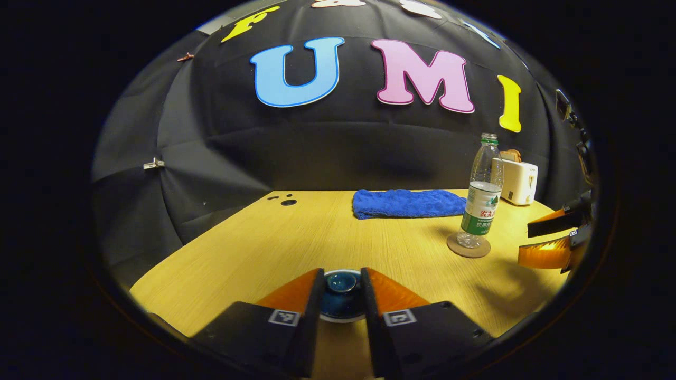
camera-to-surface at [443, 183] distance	52.8 cm
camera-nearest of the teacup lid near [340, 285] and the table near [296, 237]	the teacup lid
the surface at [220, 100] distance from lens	43.6 cm
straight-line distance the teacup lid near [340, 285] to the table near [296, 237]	21.8 cm
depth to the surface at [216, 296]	14.8 cm
